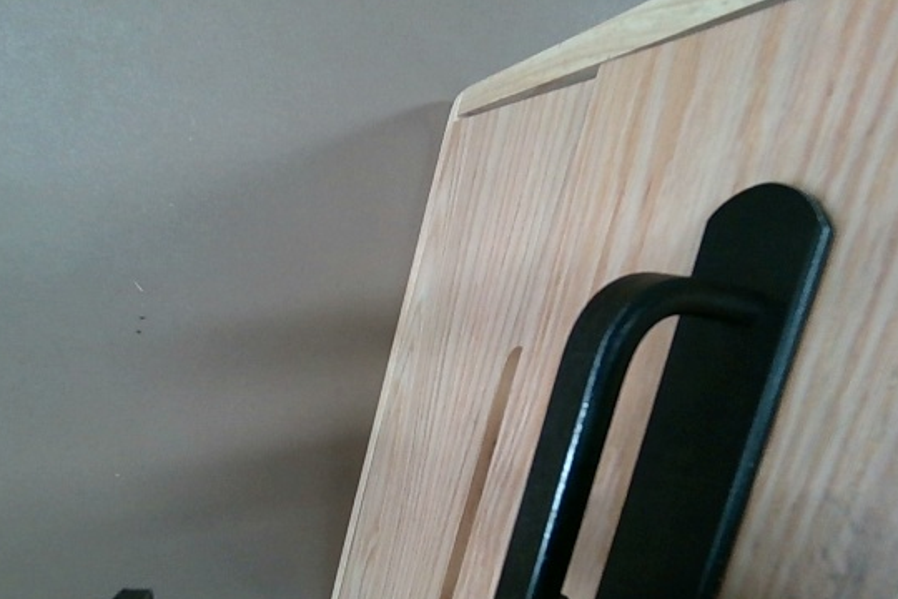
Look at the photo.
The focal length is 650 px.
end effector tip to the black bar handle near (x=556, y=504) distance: 0.070m.
